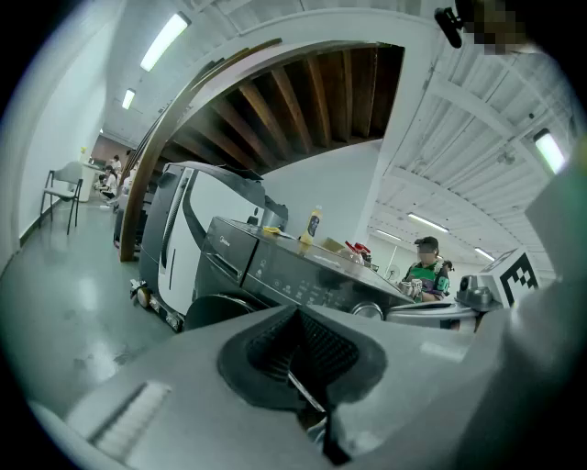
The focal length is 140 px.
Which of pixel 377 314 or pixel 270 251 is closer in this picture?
pixel 377 314

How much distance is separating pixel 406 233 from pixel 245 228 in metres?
4.904

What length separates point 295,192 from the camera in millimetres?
1614

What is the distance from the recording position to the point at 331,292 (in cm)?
25.7

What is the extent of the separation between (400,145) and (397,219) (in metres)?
2.549

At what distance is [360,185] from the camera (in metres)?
1.417

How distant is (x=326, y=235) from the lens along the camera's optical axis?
1481 mm

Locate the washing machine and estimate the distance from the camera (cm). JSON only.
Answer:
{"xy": [284, 276], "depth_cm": 28.6}

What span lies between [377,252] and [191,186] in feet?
16.362

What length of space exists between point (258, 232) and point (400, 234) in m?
4.782

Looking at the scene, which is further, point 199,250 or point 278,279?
point 199,250

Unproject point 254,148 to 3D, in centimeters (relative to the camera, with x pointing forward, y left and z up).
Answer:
(134.6, 45.1, 97.0)

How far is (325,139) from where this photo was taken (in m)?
1.410

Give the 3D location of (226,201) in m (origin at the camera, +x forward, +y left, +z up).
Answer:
(0.602, 0.326, 0.163)

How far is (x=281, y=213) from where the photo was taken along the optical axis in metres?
1.392

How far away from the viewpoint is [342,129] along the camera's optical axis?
130.4 centimetres

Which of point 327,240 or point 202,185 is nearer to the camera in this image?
point 202,185

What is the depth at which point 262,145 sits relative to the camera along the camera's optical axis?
141.4cm
